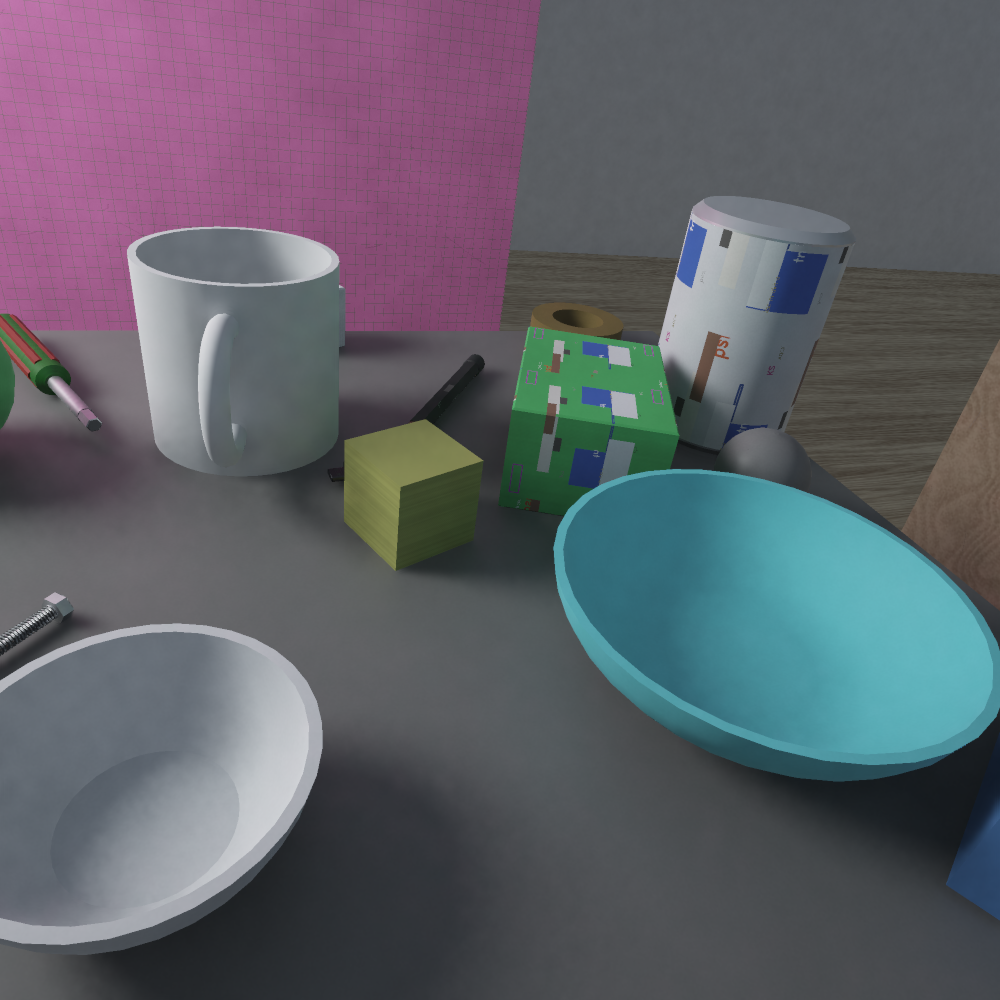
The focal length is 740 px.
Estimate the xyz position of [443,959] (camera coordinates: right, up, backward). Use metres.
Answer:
(-0.012, -0.099, -0.160)

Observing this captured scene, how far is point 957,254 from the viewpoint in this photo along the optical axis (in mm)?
4239

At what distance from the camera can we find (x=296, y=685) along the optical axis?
0.591 ft

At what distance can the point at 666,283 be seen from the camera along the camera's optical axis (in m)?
3.365

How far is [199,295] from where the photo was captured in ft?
0.865

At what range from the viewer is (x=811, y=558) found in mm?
275

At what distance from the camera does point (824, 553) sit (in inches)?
10.78

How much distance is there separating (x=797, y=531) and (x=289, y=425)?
203mm

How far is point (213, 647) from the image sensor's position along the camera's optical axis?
19.1 centimetres

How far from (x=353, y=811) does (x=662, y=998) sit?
0.268 feet

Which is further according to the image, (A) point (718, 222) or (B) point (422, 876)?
(A) point (718, 222)

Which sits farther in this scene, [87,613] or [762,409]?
[762,409]

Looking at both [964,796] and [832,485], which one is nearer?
[964,796]

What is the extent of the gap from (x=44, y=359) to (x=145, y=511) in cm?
11.7

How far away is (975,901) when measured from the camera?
0.184m

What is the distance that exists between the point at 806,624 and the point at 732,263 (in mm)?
160

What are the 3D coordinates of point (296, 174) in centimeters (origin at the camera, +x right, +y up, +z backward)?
(-19.1, 30.5, -69.7)
